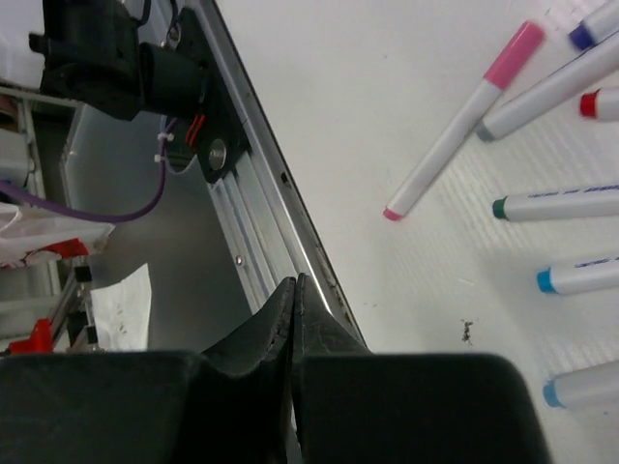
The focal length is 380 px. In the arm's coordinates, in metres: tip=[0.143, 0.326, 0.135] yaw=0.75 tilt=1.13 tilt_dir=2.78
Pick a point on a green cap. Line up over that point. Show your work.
Green cap: pixel (499, 203)
Spot straight below the gripper: (425, 275)
Error right in the image ≈ 0.045 m
Error up in the image ≈ 0.037 m
Image right, in the arm's axes = (cos(yaw), sin(yaw)) = (cos(0.75), sin(0.75)) = (0.732, 0.682)
Image up, in the arm's axes = (-sin(yaw), cos(yaw)) = (-0.682, 0.732)
Move = error right · image right + error up · image up = 0.045 · (0.732, 0.682) + 0.037 · (-0.682, 0.732) = (0.008, 0.058) m
Goal = tip + move = (0.143, 0.326) + (0.008, 0.058) = (0.151, 0.384) m
Length of the move = √(0.008² + 0.058²) = 0.059 m
Already lined up (within 0.02 m)? 0.059 ≥ 0.02, so no
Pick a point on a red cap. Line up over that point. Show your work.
Red cap: pixel (587, 101)
Spot straight below the gripper: (425, 275)
Error right in the image ≈ 0.084 m
Error up in the image ≈ 0.076 m
Image right, in the arm's axes = (cos(yaw), sin(yaw)) = (cos(0.75), sin(0.75)) = (0.732, 0.682)
Image up, in the arm's axes = (-sin(yaw), cos(yaw)) = (-0.682, 0.732)
Move = error right · image right + error up · image up = 0.084 · (0.732, 0.682) + 0.076 · (-0.682, 0.732) = (0.010, 0.113) m
Goal = tip + move = (0.143, 0.326) + (0.010, 0.113) = (0.153, 0.439) m
Length of the move = √(0.010² + 0.113²) = 0.113 m
Already lined up (within 0.02 m)? 0.113 ≥ 0.02, so no
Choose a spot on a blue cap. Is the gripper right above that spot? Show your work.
Blue cap: pixel (545, 284)
Spot straight below the gripper: (425, 275)
Error right in the image ≈ 0.063 m
Error up in the image ≈ -0.003 m
Image right, in the arm's axes = (cos(yaw), sin(yaw)) = (cos(0.75), sin(0.75)) = (0.732, 0.682)
Image up, in the arm's axes = (-sin(yaw), cos(yaw)) = (-0.682, 0.732)
Move = error right · image right + error up · image up = 0.063 · (0.732, 0.682) + (-0.003) · (-0.682, 0.732) = (0.048, 0.041) m
Goal = tip + move = (0.143, 0.326) + (0.048, 0.041) = (0.191, 0.367) m
Length of the move = √(0.048² + 0.041²) = 0.063 m
Lined up (within 0.02 m)? 0.063 ≥ 0.02, so no
